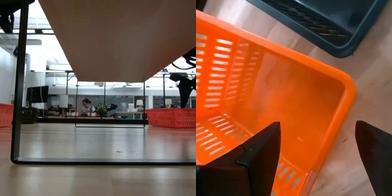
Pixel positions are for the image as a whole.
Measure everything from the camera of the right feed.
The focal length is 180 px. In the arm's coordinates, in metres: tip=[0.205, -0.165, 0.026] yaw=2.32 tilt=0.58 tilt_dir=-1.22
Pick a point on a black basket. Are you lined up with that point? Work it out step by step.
Black basket: pixel (335, 22)
Spot straight below the gripper: (340, 115)
Offset right in the image ≈ -0.007 m
Offset up in the image ≈ 0.072 m
Image right, in the arm's axes = (cos(yaw), sin(yaw)) = (cos(2.32), sin(2.32)) = (-0.681, 0.732)
Image up, in the arm's axes = (-sin(yaw), cos(yaw)) = (-0.732, -0.681)
Move = offset right × image right + offset up × image up = -0.007 × (-0.681, 0.732) + 0.072 × (-0.732, -0.681) = (-0.048, -0.054) m
Goal = tip + move = (0.205, -0.165) + (-0.048, -0.054) = (0.157, -0.219) m
Length of the move = √((-0.048)² + (-0.054)²) = 0.072 m
Lined up (within 0.02 m)? 0.072 ≥ 0.02, so no
